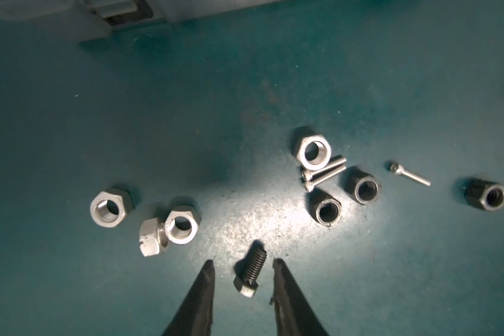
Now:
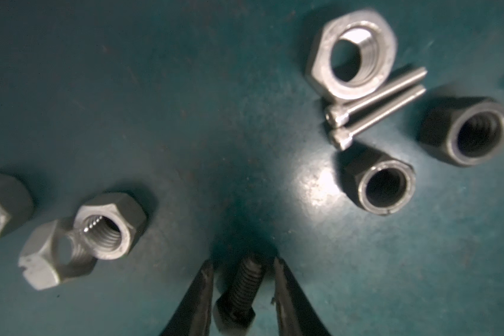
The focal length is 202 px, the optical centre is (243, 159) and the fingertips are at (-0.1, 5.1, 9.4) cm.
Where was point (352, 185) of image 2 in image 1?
[313, 210]
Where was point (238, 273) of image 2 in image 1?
[251, 256]
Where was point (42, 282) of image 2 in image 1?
[149, 252]
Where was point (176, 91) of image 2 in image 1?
[229, 155]
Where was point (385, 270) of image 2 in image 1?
[330, 260]
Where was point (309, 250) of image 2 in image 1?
[291, 245]
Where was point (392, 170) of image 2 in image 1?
[331, 203]
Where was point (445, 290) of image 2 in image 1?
[364, 277]
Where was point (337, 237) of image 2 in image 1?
[305, 237]
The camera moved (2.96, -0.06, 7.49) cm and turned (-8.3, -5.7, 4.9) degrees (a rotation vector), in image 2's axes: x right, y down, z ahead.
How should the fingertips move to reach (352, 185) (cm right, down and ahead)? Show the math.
Match in image 1: (313, 210)
Lens distortion: small, but non-square pixels can throw off triangulation
Depth by eye ≈ 7.7 cm
Right of the camera = (x - centre x) * depth / focal length = (352 - 243) * 7.7 / 202 = 4.2 cm
Down from the camera = (y - centre y) * depth / focal length = (185 - 159) * 7.7 / 202 = 1.0 cm
Offset = (right, down, depth) - fingertips = (4.2, 1.0, 7.7) - (-0.1, 5.1, 9.4) = (4.3, -4.1, -1.7) cm
Between the fingers? no
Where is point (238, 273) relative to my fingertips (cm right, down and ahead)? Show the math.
Match in image 1: (251, 256)
Lens distortion: small
With the camera's turn undone = (251, 256) rotated by (8.3, 5.7, -4.9) degrees = (277, 221)
Parallax in y = 221 - 273 = -52 px
Pixels from centre = 221 - 159 = 62 px
Depth = (focal length * move down - pixels from centre * move ahead) / parallax = (202 * (-0.06) - 62 * 7.49) / (-52) = (-12.12 - 464.38) / (-52) = -476.5 / (-52) = 9.2 cm
Right of the camera ≈ -0.2 cm
Down from the camera ≈ 4.8 cm
Offset = (right, down, depth) - fingertips = (-0.2, 4.8, 9.2) - (-0.1, 5.1, 9.4) = (-0.1, -0.3, -0.2) cm
Between the fingers? yes
